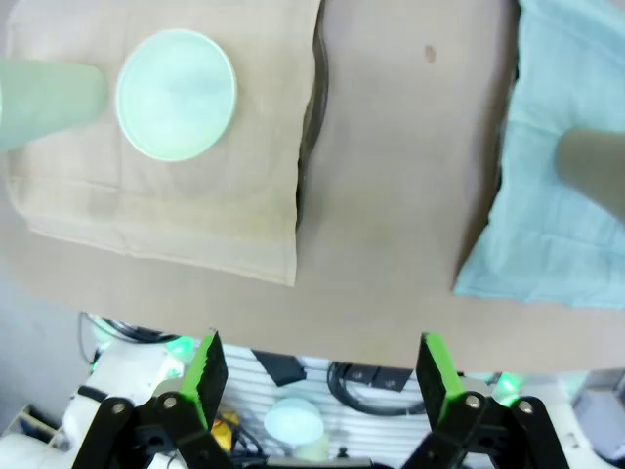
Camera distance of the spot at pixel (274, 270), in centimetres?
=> About 37.7 centimetres from the camera.
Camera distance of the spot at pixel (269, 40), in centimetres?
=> About 28.3 centimetres from the camera.
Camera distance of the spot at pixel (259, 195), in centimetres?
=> About 33.3 centimetres from the camera.
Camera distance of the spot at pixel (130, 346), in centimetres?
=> About 57.1 centimetres from the camera.
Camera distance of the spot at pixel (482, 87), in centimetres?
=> About 28.5 centimetres from the camera.
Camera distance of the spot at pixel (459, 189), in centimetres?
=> About 32.6 centimetres from the camera.
